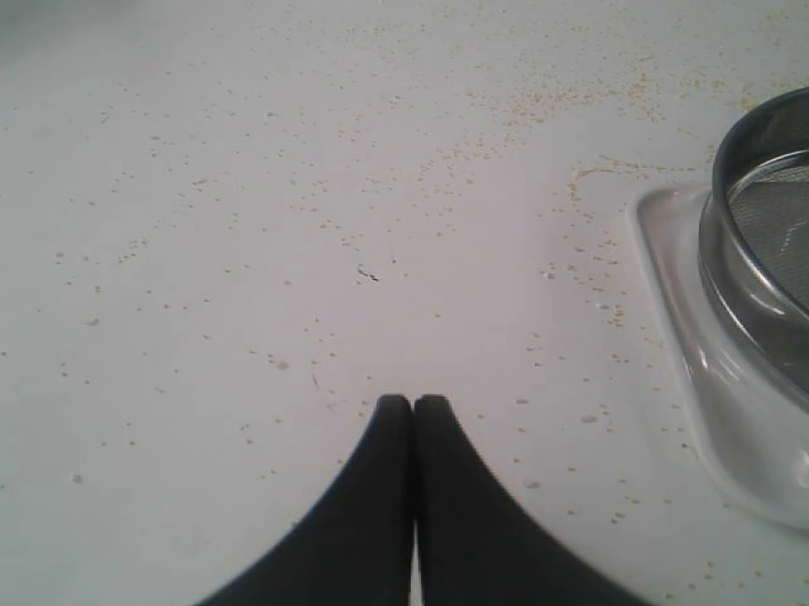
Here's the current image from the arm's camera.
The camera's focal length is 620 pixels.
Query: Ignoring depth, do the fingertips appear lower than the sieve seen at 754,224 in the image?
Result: Yes.
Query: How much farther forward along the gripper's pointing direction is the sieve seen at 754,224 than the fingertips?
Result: It's 21.6 cm.
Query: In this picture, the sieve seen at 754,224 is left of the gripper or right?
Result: For the sieve seen at 754,224, it's right.
